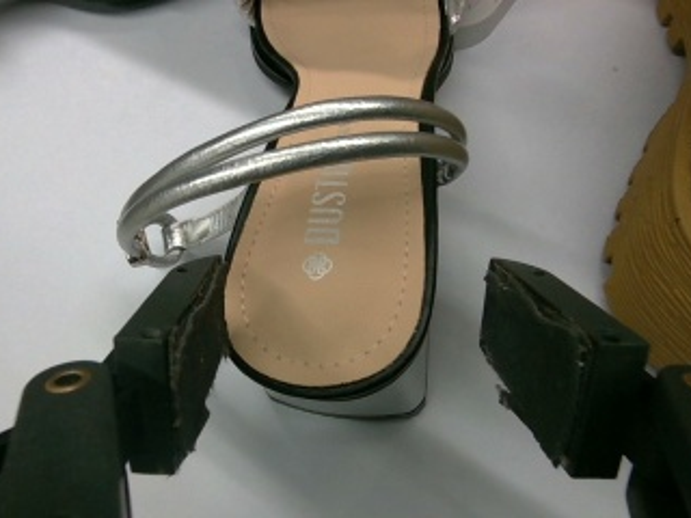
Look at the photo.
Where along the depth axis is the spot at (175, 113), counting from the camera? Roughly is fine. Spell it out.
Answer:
Twenty-one centimetres.
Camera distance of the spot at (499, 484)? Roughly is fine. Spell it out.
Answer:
Fourteen centimetres.
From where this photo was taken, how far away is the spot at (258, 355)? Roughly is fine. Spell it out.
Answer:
Ten centimetres.
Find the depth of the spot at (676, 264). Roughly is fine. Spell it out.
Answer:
Thirteen centimetres.
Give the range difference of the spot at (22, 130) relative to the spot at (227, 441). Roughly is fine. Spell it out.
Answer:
Six centimetres.
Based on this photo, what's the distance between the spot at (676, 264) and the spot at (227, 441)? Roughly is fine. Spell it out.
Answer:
Fourteen centimetres.
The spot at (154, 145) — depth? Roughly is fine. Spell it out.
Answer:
Twenty centimetres.
